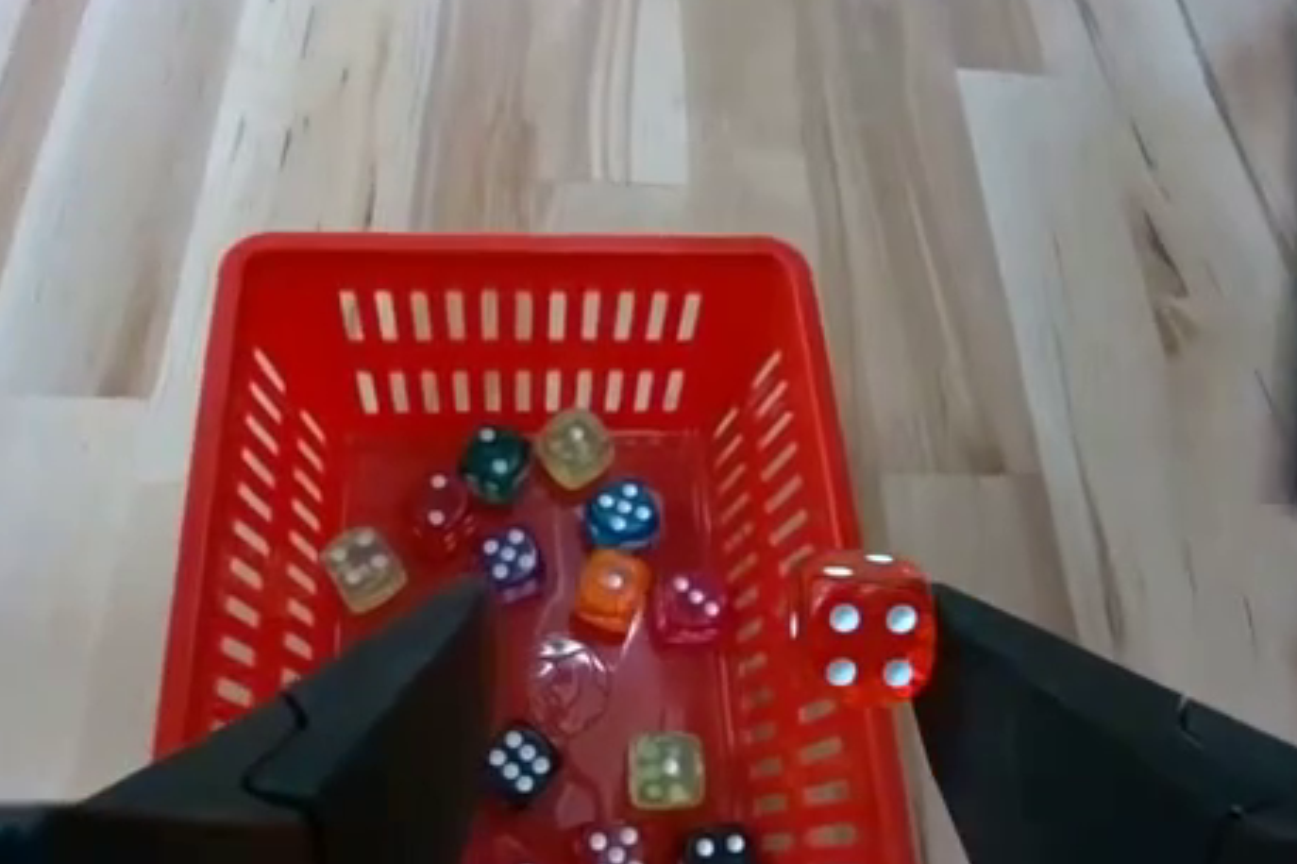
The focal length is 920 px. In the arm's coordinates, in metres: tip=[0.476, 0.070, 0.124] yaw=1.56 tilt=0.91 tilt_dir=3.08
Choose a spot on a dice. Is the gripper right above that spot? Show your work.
Dice: at (867, 627)
Spot straight below the gripper: (643, 806)
Gap right in the picture ≈ 0.015 m
Gap up in the picture ≈ -0.004 m
Picture right, in the arm's axes = (cos(yaw), sin(yaw)) = (cos(1.56), sin(1.56)) = (0.011, 1.000)
Picture up, in the arm's axes = (-sin(yaw), cos(yaw)) = (-1.000, 0.011)
Move = gap right × picture right + gap up × picture up = 0.015 × (0.011, 1.000) + (-0.004) × (-1.000, 0.011) = (0.004, 0.015) m
Goal = tip + move = (0.476, 0.070) + (0.004, 0.015) = (0.480, 0.085) m
Distance to move = √(0.004² + 0.015²) = 0.016 m
Lined up (within 0.02 m)? 0.016 < 0.02, so yes
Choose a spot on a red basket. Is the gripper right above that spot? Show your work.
Red basket: at (530, 386)
Spot straight below the gripper: (643, 806)
Gap right in the picture ≈ -0.027 m
Gap up in the picture ≈ 0.088 m
Picture right, in the arm's axes = (cos(yaw), sin(yaw)) = (cos(1.56), sin(1.56)) = (0.011, 1.000)
Picture up, in the arm's axes = (-sin(yaw), cos(yaw)) = (-1.000, 0.011)
Move = gap right × picture right + gap up × picture up = -0.027 × (0.011, 1.000) + 0.088 × (-1.000, 0.011) = (-0.088, -0.026) m
Goal = tip + move = (0.476, 0.070) + (-0.088, -0.026) = (0.388, 0.044) m
Distance to move = √((-0.088)² + (-0.026)²) = 0.092 m
Lined up (within 0.02 m)? 0.092 ≥ 0.02, so no
